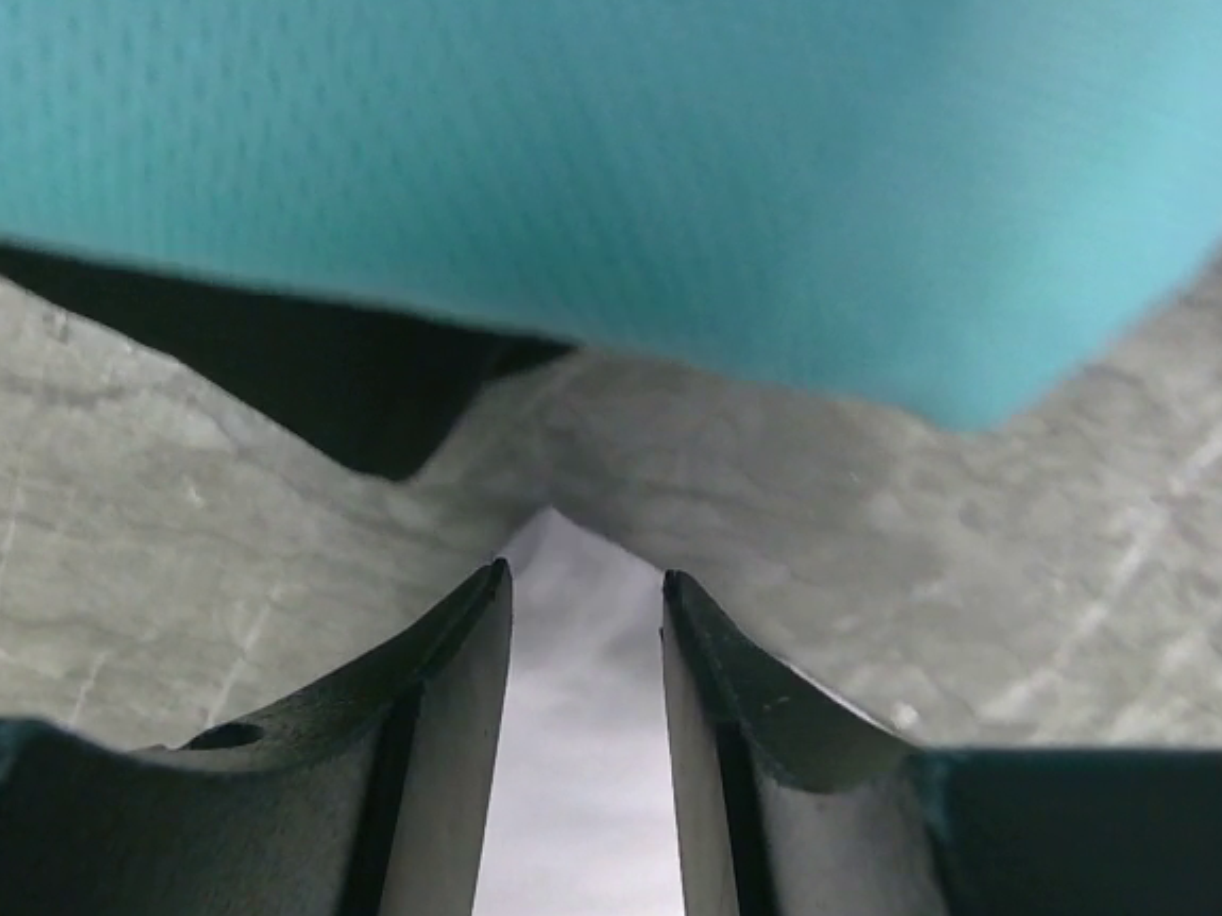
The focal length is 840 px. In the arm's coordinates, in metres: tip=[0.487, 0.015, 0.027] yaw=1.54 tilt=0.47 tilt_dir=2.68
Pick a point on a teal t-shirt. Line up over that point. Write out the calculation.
Teal t-shirt: at (621, 164)
Spot straight below the gripper: (574, 552)
Error right in the picture ~ -0.009 m (measured parallel to the ground, though from here the point appears right of the landing spot)
Error up in the picture ~ 0.077 m
Picture right, in the arm's axes = (cos(yaw), sin(yaw)) = (cos(1.54), sin(1.54)) = (0.031, 1.000)
Picture up, in the arm's axes = (-sin(yaw), cos(yaw)) = (-1.000, 0.031)
Move = error right * picture right + error up * picture up = -0.009 * (0.031, 1.000) + 0.077 * (-1.000, 0.031) = (-0.077, -0.007) m
New position = tip + move = (0.487, 0.015) + (-0.077, -0.007) = (0.410, 0.008) m
Length of the move = sqrt((-0.077)**2 + (-0.007)**2) = 0.077 m
Lined up before moving (within 0.02 m)? 0.077 >= 0.02, so no
